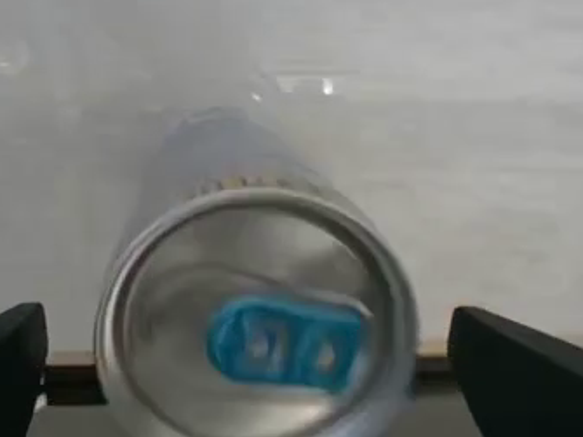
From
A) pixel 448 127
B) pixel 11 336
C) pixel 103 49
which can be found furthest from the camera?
pixel 448 127

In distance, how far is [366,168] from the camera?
0.234 metres

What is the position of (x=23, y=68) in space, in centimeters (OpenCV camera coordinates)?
(-10.1, -5.7, 20.1)

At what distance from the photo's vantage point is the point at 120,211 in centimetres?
22.4

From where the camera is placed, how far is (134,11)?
7.92 inches

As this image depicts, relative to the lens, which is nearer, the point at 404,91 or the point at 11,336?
the point at 11,336

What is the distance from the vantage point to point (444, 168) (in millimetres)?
240

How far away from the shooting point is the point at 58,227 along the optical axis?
0.729 feet

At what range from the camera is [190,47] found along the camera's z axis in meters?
0.209

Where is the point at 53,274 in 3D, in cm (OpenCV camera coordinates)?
(-10.2, 2.4, 22.8)

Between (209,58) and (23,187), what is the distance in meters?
0.091

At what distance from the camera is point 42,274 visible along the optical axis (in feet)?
0.746

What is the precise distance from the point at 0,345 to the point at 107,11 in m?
0.156

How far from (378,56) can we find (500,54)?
46 mm

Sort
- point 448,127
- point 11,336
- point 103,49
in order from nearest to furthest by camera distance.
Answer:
1. point 11,336
2. point 103,49
3. point 448,127

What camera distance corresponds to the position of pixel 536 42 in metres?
0.229

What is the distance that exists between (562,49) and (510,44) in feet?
0.067

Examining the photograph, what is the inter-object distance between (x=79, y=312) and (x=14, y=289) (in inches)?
1.16

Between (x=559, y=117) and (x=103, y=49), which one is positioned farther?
(x=559, y=117)

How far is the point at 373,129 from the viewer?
0.754ft

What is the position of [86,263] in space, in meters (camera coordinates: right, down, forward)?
(-0.087, 0.019, 0.229)

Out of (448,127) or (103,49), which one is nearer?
(103,49)

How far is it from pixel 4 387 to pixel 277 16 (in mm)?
169
